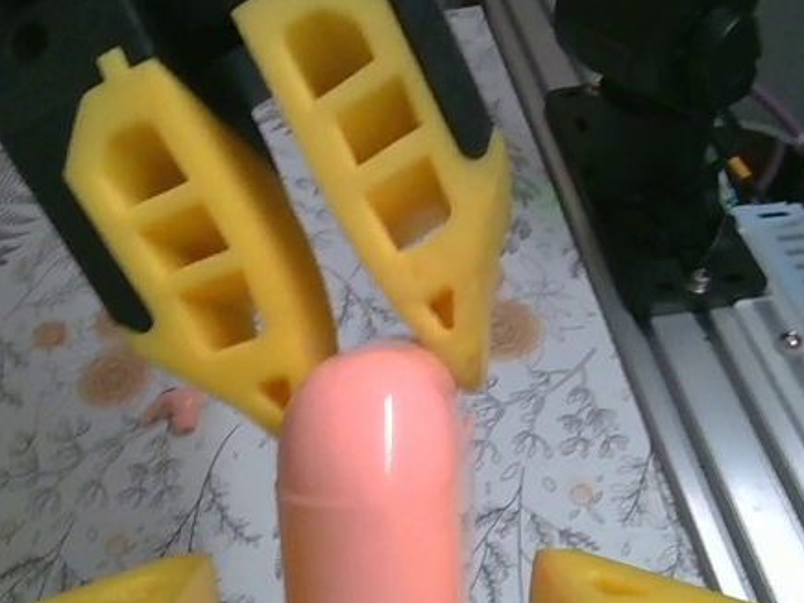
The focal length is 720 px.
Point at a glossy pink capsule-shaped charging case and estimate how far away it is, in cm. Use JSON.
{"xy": [372, 563], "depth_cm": 7.6}
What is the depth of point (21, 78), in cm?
10.1
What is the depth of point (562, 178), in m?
0.440
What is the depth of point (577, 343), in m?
0.358
